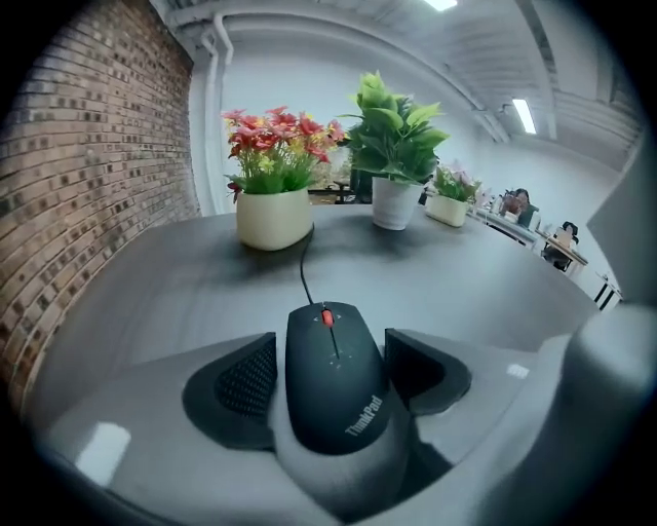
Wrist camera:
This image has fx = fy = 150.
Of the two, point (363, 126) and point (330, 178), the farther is point (330, 178).
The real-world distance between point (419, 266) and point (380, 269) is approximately 6.1 cm.
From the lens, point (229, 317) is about 11.7 cm away.
